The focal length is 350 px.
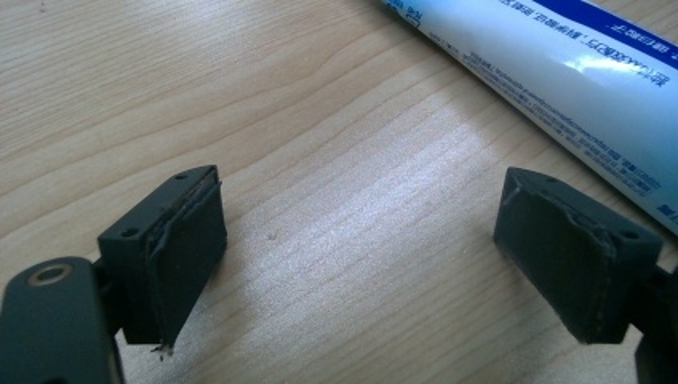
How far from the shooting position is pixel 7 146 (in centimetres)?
11.6

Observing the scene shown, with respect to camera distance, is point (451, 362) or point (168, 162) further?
point (168, 162)

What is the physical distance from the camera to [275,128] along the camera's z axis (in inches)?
4.75

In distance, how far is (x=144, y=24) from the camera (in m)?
0.14

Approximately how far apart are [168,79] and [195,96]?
14 mm

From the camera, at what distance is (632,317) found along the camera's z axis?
57 millimetres

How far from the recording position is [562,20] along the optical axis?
104mm

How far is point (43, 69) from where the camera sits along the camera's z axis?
5.10 inches

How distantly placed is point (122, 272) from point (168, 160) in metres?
0.06

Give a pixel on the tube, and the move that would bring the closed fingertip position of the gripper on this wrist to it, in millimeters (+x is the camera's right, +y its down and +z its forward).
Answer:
(560, 88), offset (56, -33, -9)

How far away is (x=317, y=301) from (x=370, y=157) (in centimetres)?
4.9

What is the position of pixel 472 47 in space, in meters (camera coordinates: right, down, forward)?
(0.046, -0.050, 0.118)

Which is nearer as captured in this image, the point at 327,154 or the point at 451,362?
the point at 451,362

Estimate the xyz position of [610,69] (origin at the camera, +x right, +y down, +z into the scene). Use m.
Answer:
(0.075, -0.034, 0.096)

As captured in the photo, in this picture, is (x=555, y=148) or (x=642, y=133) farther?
(x=555, y=148)

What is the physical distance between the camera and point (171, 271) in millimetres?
68

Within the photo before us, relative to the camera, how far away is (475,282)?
101 millimetres

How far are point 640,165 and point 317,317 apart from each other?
99 mm
